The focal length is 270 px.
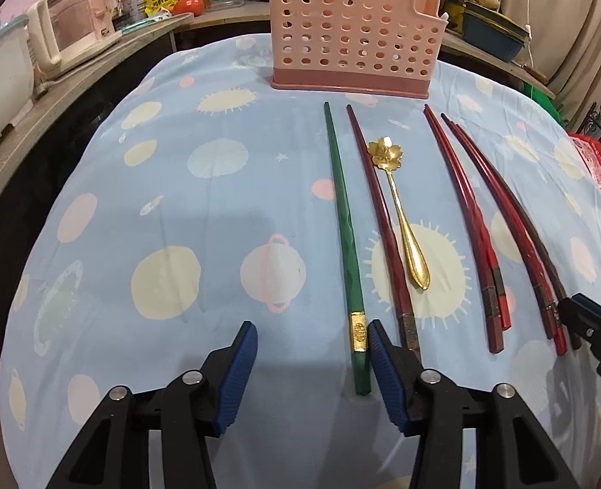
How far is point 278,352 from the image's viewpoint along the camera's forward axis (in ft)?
0.382

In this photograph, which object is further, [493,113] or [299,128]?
[493,113]

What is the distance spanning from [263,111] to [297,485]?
0.271m

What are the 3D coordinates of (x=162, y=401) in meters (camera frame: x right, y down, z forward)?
(-0.042, 0.046, 0.061)

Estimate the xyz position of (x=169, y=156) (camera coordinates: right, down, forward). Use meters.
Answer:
(-0.107, -0.072, 0.191)

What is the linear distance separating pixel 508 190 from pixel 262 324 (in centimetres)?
21.9

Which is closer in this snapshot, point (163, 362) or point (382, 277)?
point (163, 362)

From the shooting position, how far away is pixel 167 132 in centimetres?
21.1

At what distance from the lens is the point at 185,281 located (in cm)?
13.5

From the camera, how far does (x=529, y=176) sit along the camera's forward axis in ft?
0.628

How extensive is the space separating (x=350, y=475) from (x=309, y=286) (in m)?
0.097

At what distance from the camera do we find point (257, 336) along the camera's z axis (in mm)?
119

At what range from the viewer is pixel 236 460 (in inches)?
3.39

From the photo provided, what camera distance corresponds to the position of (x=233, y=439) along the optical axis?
9.2cm

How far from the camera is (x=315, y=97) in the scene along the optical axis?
0.240 metres

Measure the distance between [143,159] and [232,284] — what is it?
0.148 m

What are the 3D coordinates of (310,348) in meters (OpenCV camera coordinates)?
(0.005, 0.048, 0.118)

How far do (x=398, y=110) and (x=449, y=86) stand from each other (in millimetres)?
147

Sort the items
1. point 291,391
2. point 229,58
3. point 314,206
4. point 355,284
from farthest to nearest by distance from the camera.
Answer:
point 229,58 > point 314,206 > point 355,284 > point 291,391

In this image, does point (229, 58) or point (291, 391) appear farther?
point (229, 58)

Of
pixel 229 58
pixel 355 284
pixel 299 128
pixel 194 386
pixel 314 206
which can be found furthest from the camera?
pixel 229 58

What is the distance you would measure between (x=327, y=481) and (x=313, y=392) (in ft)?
0.148

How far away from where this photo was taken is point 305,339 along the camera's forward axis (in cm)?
12.0
